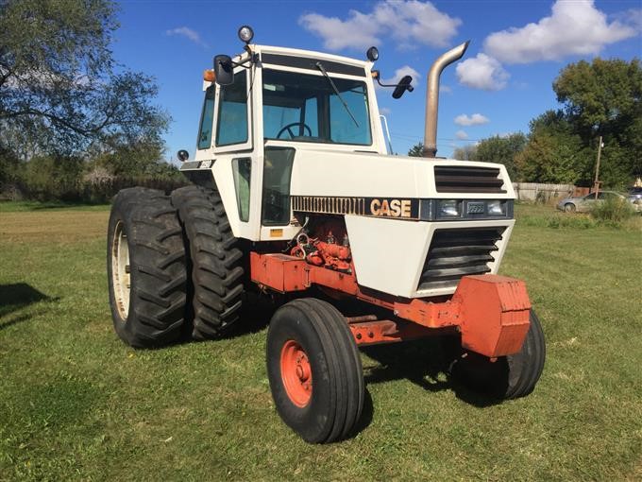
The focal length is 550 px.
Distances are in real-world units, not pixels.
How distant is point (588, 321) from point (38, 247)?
10793 mm

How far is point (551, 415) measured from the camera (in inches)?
159

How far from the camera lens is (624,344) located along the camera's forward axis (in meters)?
5.80

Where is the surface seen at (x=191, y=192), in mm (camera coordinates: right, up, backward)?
(-1204, 451, -5125)

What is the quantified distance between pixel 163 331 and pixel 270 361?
50.8 inches

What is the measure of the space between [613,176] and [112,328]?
4820 cm

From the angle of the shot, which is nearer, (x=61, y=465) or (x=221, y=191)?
(x=61, y=465)

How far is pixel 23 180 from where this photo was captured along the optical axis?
105 feet

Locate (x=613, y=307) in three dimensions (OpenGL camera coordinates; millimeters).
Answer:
(3932, -896, -7438)

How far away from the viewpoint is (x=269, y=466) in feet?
10.8

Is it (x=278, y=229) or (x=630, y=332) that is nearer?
(x=278, y=229)

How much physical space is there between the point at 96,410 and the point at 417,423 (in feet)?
7.40

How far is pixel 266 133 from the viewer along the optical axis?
4652 mm

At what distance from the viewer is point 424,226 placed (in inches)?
129

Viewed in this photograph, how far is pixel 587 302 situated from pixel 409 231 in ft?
17.8

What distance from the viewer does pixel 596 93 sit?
4612 cm

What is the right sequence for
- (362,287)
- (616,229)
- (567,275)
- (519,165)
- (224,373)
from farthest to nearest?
(519,165)
(616,229)
(567,275)
(224,373)
(362,287)

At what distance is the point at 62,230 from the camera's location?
1591 centimetres

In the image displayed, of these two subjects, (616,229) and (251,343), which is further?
(616,229)

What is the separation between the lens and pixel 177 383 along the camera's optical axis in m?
4.40

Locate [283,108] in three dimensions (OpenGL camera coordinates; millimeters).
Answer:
(-322, 1145, -4770)

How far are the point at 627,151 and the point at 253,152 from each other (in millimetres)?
49841

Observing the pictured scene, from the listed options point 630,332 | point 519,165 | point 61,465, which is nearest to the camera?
point 61,465
